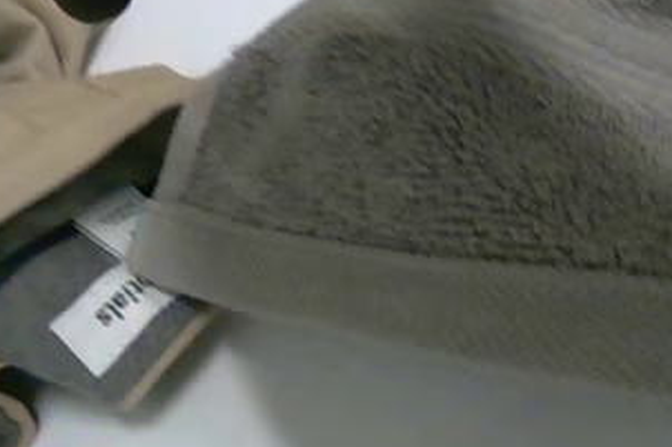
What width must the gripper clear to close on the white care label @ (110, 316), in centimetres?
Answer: Looks like 2.3 centimetres.
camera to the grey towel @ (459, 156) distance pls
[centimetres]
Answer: Approximately 17.2 centimetres.
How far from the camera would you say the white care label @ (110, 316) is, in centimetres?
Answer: I'd estimate 20.7 centimetres.
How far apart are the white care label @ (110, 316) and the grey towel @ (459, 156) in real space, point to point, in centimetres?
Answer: About 9.5 centimetres, straight-line.
